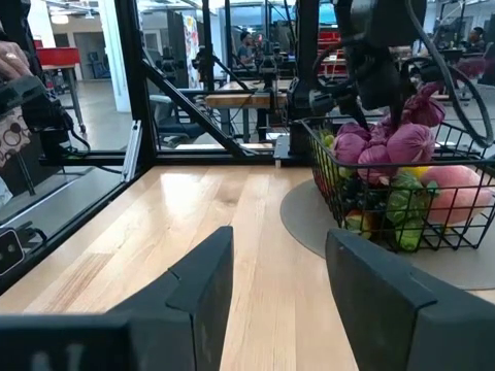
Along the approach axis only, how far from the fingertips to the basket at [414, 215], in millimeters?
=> Looks like 274 mm.
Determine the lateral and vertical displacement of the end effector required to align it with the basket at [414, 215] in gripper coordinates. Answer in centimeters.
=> It's 18 cm right and 12 cm down.
